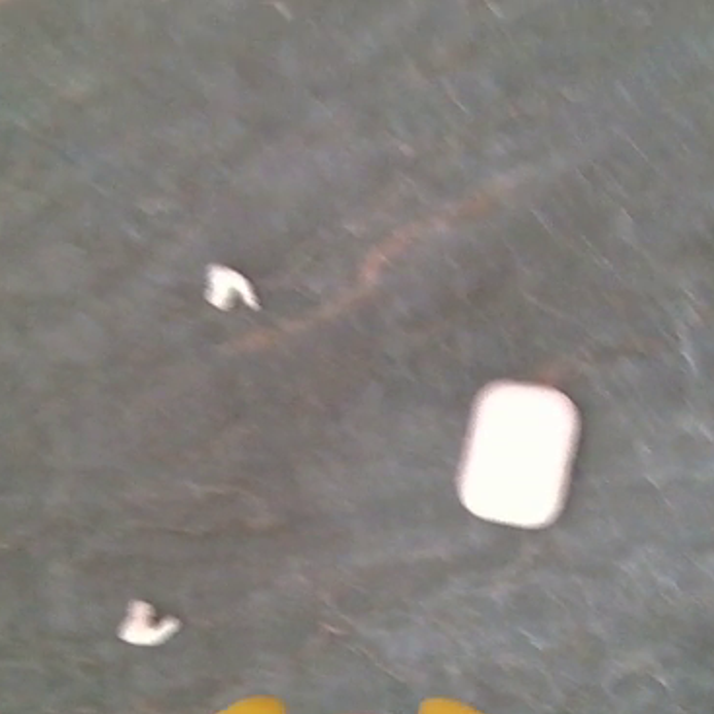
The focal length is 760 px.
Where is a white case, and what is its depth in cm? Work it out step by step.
Position in the image: (516, 454)
Edges: (503, 524), (533, 384)
Span in the image = sqrt((533 - 503)**2 + (524 - 384)**2) = 143 px
Real span ~ 6.1 cm
Distance = focal length * real span / span in the image = 760 * 6.1 / 143 = 32.4 cm
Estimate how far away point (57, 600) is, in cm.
45.7
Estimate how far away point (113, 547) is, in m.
0.443
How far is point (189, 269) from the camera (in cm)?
45.3
